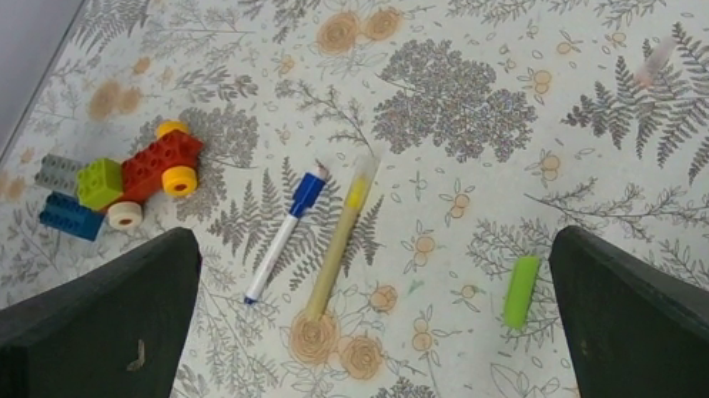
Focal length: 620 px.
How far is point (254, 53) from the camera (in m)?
0.542
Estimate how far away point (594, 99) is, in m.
0.380
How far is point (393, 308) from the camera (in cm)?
39.5
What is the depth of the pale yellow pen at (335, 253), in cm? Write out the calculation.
True size ≈ 12.1 cm
Endpoints: (312, 320), (370, 156)
Apparent size = sqrt((370 - 312)^2 + (320 - 156)^2) = 174 px
Distance from the camera = focal length * true size / apparent size = 620 * 12.1 / 174 = 43.1 cm
